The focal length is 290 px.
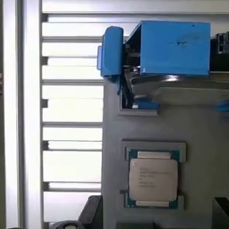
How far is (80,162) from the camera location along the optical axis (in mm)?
273

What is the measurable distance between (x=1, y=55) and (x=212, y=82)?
1.119 meters

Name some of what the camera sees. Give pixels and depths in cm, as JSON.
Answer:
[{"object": "cpu", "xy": [152, 178], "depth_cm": 24.5}]

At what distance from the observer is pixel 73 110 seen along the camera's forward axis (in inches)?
10.75

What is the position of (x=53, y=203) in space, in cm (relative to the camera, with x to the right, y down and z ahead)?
(-5.9, 8.6, 27.6)

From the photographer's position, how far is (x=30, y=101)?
277 millimetres

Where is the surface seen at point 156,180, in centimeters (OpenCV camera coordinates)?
(3.7, 5.8, 24.5)

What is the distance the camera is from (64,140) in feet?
0.902

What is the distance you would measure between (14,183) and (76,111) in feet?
0.300

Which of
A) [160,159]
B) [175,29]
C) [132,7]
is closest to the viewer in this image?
[175,29]

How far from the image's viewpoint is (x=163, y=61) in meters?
0.104

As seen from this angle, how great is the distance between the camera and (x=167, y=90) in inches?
5.91

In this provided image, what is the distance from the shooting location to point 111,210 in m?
0.261

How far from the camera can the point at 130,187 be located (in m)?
0.247

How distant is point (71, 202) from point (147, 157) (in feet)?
0.291

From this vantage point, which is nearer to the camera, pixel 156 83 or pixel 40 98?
pixel 156 83

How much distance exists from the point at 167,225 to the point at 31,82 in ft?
0.610
